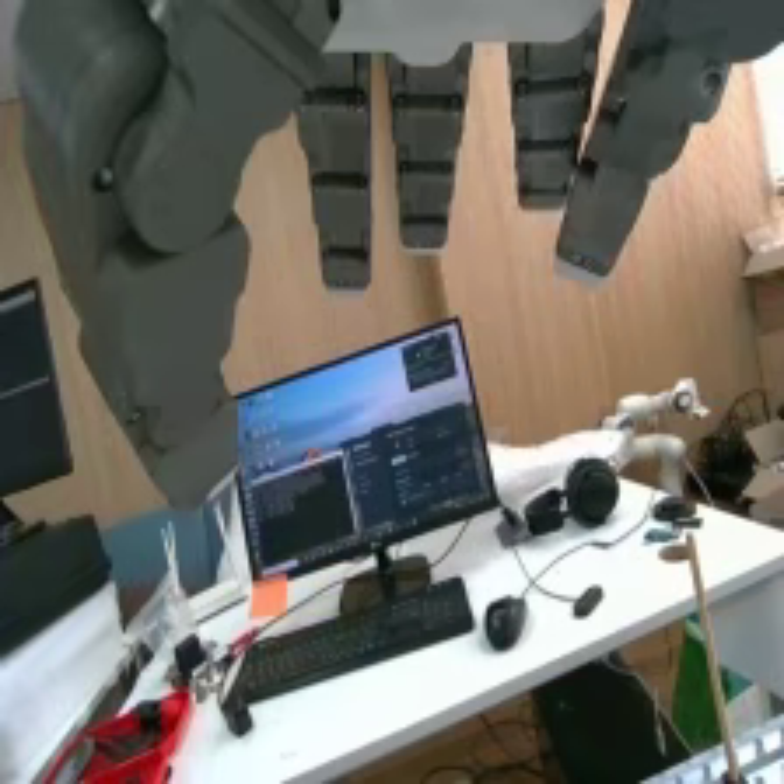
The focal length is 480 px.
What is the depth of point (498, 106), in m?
2.717
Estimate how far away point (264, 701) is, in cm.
81.6
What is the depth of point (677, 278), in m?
2.921
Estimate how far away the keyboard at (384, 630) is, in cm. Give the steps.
Actual size ≈ 42.5 cm
Opposite edges: (240, 678), (466, 604)
Apparent size = sqrt((466 - 240)^2 + (678 - 604)^2) = 238 px
Distance = focal length * actual size / apparent size = 480 * 42.5 / 238 = 85.7 cm
